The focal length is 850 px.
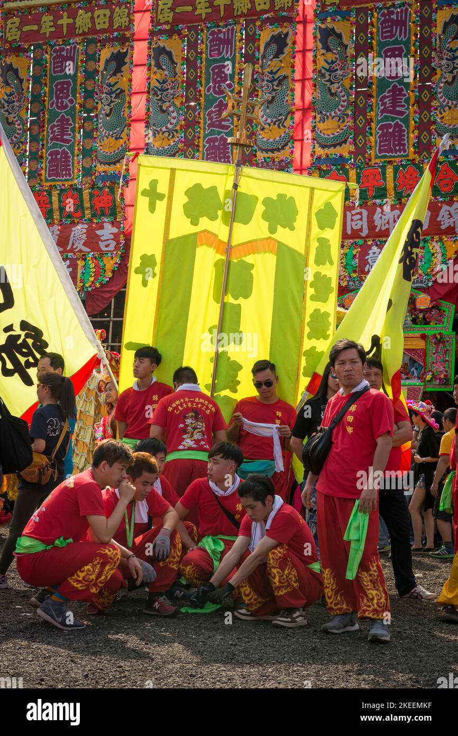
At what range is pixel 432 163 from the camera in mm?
5215

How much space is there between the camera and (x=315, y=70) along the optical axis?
12.1 metres

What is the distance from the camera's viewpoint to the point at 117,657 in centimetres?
323

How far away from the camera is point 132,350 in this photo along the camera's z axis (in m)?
5.78

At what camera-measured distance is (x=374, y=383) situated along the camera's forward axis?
460cm

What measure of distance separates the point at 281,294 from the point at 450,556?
251cm

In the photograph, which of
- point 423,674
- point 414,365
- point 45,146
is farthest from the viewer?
point 45,146

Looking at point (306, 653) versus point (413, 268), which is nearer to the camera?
point (306, 653)

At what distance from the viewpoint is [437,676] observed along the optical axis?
10.0 feet

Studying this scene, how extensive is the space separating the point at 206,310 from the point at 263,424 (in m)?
1.03

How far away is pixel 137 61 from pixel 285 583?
10.9 m

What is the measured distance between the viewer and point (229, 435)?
528 centimetres

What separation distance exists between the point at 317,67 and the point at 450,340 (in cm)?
436

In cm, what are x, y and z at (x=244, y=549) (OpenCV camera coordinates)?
(7, 87, 406)

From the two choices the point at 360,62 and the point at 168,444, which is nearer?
the point at 168,444

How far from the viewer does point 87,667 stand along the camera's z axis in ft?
10.1

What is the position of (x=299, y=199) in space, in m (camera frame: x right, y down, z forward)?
(0.49, -1.17, 5.89)

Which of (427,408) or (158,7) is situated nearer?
(427,408)

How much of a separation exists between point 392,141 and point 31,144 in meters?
5.75

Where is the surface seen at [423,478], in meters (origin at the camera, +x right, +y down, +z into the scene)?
(1.66, 0.95, 7.22)

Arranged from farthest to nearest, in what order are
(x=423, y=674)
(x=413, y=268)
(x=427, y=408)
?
1. (x=427, y=408)
2. (x=413, y=268)
3. (x=423, y=674)

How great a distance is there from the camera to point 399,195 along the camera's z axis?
11.5 meters

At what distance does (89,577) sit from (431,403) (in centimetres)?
674
